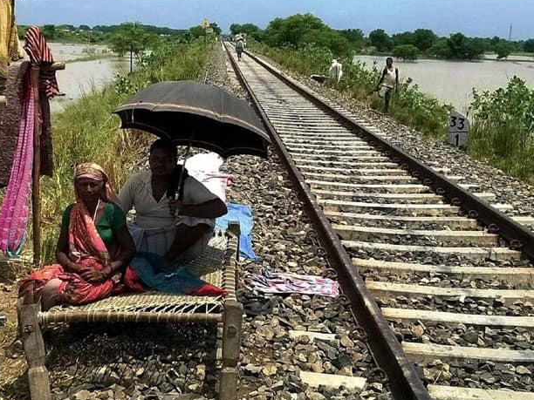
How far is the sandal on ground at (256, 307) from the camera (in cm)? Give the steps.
Edge pixels: (243, 308), (273, 304)
Real size ≈ 21.7 cm
Apparent size = sqrt((273 - 243)^2 + (308 - 304)^2) = 30 px
Focal length ≈ 630 px
Depth = focal length * real size / apparent size = 630 * 21.7 / 30 = 455.7 cm
